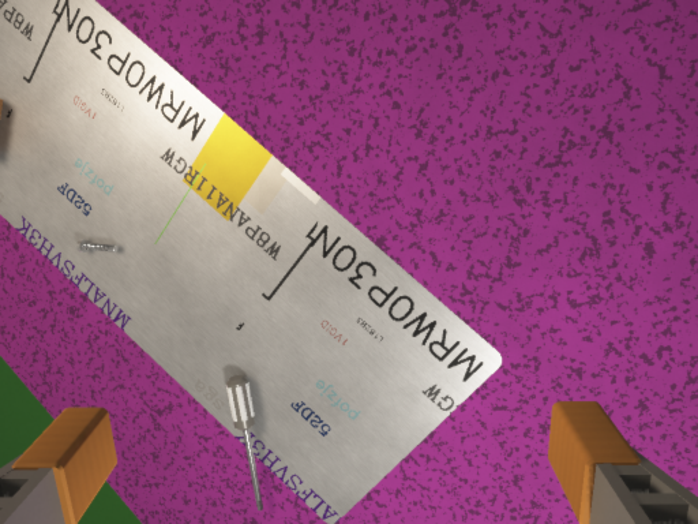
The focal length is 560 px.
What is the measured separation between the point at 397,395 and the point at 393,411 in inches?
0.57

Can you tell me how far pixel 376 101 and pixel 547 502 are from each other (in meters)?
0.31

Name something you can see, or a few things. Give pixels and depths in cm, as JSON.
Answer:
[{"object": "screwdriver", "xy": [244, 423], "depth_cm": 45.9}, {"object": "bolt", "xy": [87, 246], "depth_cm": 48.1}]

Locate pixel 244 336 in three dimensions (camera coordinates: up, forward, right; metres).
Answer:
(-0.061, 0.461, -0.086)

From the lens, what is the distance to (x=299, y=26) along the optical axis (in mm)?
392

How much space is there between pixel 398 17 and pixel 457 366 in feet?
0.81

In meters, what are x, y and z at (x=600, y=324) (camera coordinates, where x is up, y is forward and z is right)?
(-0.041, 0.372, 0.167)

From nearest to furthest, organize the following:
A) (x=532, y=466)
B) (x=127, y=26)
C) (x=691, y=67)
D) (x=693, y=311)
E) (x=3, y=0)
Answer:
(x=691, y=67) < (x=693, y=311) < (x=532, y=466) < (x=127, y=26) < (x=3, y=0)

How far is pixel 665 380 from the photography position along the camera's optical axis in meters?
0.37

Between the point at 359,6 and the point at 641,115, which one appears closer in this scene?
the point at 641,115

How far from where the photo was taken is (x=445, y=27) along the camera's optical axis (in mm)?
362

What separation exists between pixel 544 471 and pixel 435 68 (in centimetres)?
29.4

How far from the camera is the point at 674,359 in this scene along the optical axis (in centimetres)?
36.2

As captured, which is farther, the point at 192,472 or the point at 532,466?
the point at 192,472

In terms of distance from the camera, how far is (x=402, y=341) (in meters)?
0.42

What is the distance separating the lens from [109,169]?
1.532 ft

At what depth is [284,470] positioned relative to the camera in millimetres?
477

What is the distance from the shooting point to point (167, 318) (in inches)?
18.96
